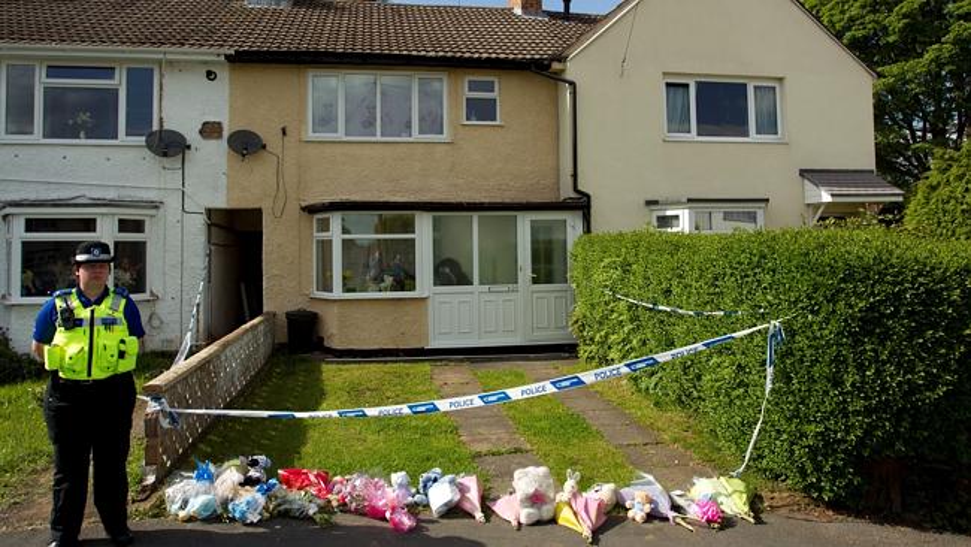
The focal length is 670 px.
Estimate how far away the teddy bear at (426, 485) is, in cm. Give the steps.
Edges: (440, 468), (419, 502)
Physical size ≈ 29.1 cm
Size in pixels = √((440 - 419)² + (502 - 468)²) = 40 px
Distance from the camera = focal length × physical size / size in pixels = 670 × 29.1 / 40 = 487.4 cm
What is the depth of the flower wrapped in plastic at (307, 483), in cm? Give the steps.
Edges: (278, 479), (331, 483)
Physical size ≈ 38.9 cm
Size in pixels = √((331 - 278)² + (483 - 479)²) = 53 px
Distance from the camera = focal length × physical size / size in pixels = 670 × 38.9 / 53 = 491.8 cm
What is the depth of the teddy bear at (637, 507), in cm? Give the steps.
Edges: (639, 491), (639, 523)
Physical size ≈ 22.6 cm
Size in pixels = 523 - 491 = 32 px
Distance from the camera = focal length × physical size / size in pixels = 670 × 22.6 / 32 = 473.2 cm
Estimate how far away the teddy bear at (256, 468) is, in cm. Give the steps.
Edges: (240, 463), (272, 463)
Physical size ≈ 23.7 cm
Size in pixels = 272 - 240 = 32 px
Distance from the camera = focal length × physical size / size in pixels = 670 × 23.7 / 32 = 496.2 cm
